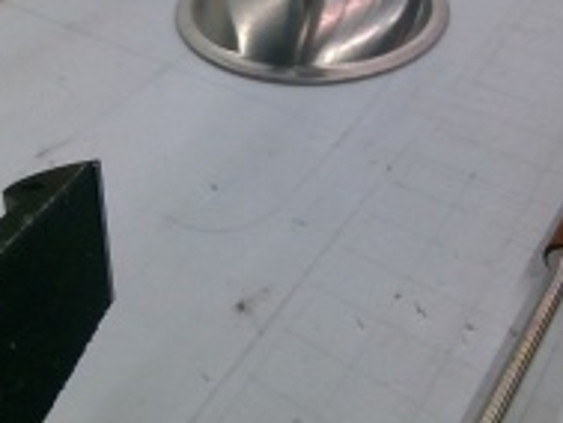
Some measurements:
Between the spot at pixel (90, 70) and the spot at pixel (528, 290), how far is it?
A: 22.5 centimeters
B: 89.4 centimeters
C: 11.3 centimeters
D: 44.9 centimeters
A
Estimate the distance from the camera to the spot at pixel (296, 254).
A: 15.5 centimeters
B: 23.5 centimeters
B
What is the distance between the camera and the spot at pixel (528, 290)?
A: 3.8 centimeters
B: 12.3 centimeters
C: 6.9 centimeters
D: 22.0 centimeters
D
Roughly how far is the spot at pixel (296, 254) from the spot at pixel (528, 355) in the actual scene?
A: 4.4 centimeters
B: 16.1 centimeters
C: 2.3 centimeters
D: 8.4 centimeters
D
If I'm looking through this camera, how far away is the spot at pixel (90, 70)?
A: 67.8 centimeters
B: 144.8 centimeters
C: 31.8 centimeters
C
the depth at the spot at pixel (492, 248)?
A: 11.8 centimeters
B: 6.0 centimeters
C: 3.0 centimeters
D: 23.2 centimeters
D
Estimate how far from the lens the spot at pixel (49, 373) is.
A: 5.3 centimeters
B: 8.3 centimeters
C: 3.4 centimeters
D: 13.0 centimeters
B
